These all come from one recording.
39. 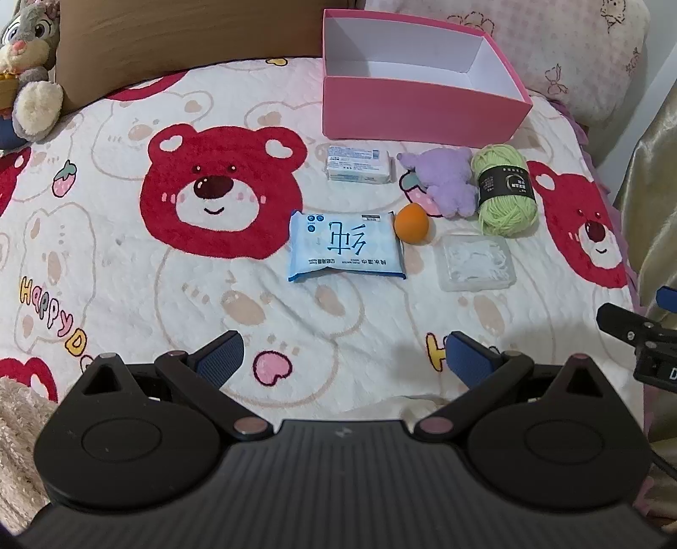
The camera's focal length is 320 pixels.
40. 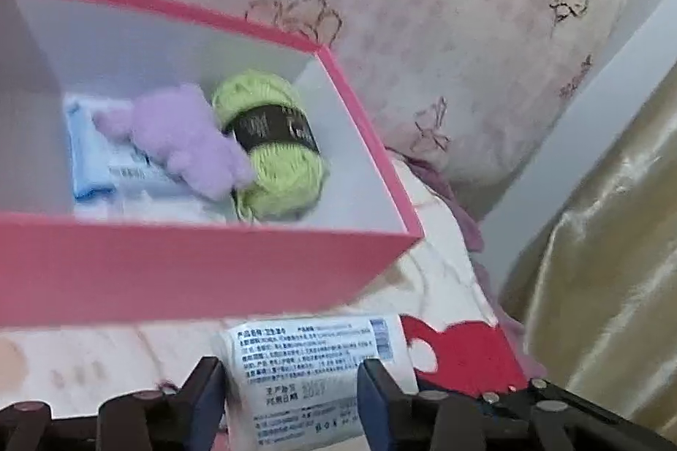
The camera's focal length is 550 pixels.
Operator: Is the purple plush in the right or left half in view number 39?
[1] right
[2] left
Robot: [1]
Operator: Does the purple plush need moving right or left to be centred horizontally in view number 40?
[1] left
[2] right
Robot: [2]
